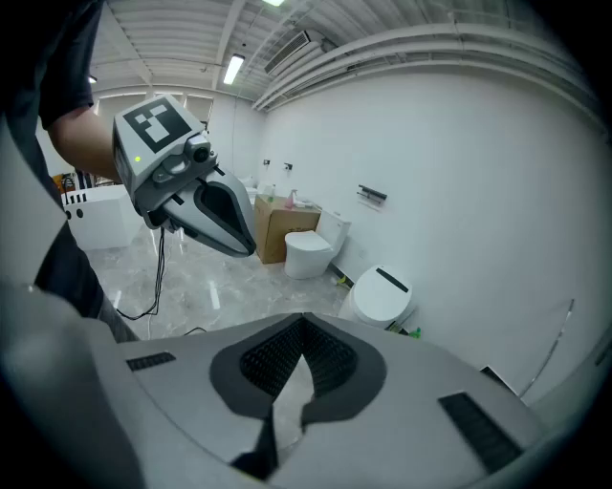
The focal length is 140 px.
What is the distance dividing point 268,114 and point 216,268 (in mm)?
4376

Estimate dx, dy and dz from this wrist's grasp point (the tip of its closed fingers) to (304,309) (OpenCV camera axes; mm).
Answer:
(17, 557, 1119)

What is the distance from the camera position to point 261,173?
3640mm

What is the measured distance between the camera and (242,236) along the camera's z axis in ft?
0.508

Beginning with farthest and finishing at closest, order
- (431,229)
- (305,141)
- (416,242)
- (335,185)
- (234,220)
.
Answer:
(305,141)
(335,185)
(416,242)
(431,229)
(234,220)

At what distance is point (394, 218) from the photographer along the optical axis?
1203 millimetres

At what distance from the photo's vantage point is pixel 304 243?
1421mm

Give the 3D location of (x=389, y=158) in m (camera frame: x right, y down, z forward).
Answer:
(0.830, -0.808, 1.162)

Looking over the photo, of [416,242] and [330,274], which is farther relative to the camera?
[330,274]

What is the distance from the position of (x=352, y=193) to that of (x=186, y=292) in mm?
1907

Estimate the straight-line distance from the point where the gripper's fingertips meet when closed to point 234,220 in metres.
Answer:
0.127

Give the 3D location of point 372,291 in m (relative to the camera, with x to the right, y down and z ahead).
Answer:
(0.480, 0.349, 0.925)

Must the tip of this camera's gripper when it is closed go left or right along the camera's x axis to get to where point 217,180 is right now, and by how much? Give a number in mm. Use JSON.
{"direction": "left", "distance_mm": 97}

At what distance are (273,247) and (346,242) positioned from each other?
33.08 inches

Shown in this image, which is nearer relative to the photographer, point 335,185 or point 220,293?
point 220,293

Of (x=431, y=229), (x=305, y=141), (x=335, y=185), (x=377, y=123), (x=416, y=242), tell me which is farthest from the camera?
(x=305, y=141)

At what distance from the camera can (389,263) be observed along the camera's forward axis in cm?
126.5

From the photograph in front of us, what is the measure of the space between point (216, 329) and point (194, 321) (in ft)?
0.585

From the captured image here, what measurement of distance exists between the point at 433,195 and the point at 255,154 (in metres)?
4.391

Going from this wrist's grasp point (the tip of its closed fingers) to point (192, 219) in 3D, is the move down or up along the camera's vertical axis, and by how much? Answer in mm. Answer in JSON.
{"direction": "up", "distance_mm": 76}

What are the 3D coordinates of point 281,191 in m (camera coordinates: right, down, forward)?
(-0.438, -1.016, 2.814)

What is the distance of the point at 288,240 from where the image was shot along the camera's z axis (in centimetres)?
139.2

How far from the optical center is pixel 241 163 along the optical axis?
375.3 cm

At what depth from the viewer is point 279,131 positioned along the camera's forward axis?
9.125ft

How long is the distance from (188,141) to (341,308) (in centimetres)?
123.0

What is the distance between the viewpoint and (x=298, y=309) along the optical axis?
1212mm

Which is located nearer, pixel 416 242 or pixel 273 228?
pixel 416 242
